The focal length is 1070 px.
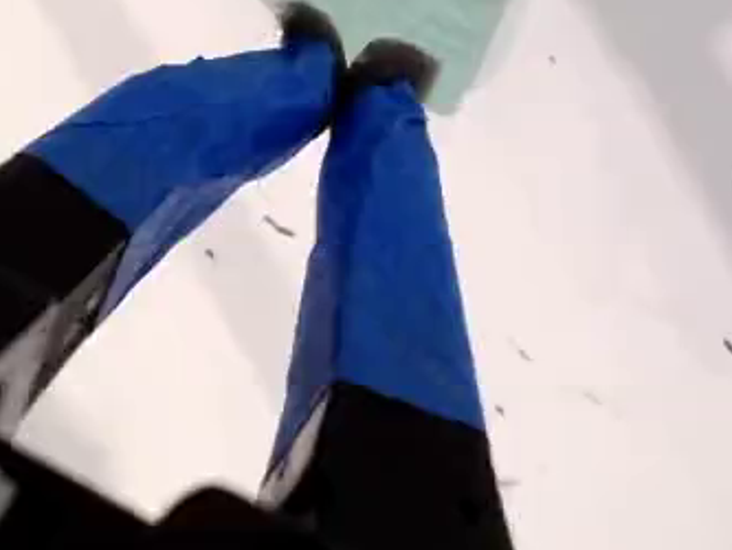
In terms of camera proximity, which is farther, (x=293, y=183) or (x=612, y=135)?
(x=293, y=183)

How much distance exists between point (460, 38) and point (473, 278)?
0.07 metres

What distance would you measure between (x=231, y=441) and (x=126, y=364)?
54mm

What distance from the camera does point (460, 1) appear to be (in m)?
0.27

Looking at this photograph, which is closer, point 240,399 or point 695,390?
point 695,390

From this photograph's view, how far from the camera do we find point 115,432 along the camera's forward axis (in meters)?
0.45

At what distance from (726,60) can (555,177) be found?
2.17 inches

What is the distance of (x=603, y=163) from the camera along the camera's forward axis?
27.3cm

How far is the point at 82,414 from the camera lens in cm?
46.0

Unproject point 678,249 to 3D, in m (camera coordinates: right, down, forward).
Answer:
(0.078, -0.007, 0.272)

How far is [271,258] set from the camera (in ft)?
1.19

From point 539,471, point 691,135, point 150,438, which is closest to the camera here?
point 691,135

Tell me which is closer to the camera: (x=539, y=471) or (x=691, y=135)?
(x=691, y=135)

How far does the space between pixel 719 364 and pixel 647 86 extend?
0.07 metres

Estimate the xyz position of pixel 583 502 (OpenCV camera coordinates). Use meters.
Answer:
(0.063, 0.066, 0.325)

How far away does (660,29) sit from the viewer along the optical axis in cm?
24.9

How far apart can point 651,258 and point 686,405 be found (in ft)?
0.14

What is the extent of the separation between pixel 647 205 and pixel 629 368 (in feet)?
0.16

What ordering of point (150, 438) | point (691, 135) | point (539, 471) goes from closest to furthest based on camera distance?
point (691, 135) → point (539, 471) → point (150, 438)

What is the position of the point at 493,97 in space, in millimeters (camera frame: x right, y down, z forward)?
(34, -47, 283)

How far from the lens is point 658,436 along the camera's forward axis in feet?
0.98

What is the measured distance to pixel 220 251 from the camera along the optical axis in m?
0.38

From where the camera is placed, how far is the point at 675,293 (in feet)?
0.91
